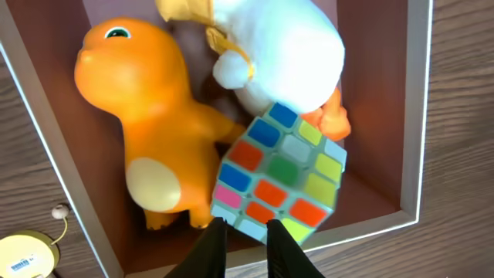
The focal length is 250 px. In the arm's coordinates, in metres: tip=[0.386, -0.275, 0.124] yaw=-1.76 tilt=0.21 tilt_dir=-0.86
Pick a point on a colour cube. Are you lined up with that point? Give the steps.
Colour cube: pixel (279, 181)
Spot straight below the gripper: (236, 180)
Error right in the picture ≈ 0.022 m
Error up in the picture ≈ 0.001 m
Picture right, in the arm's axes = (cos(yaw), sin(yaw)) = (cos(-1.76), sin(-1.76)) = (-0.188, -0.982)
Picture up, in the arm's axes = (-sin(yaw), cos(yaw)) = (0.982, -0.188)
Move = error right · picture right + error up · picture up = 0.022 · (-0.188, -0.982) + 0.001 · (0.982, -0.188) = (-0.003, -0.022) m
Target = tip + move = (0.386, -0.275) + (-0.003, -0.022) = (0.383, -0.297) m
Distance to move = √((-0.003)² + (-0.022)²) = 0.022 m
Lined up (within 0.02 m)? 0.022 ≥ 0.02, so no
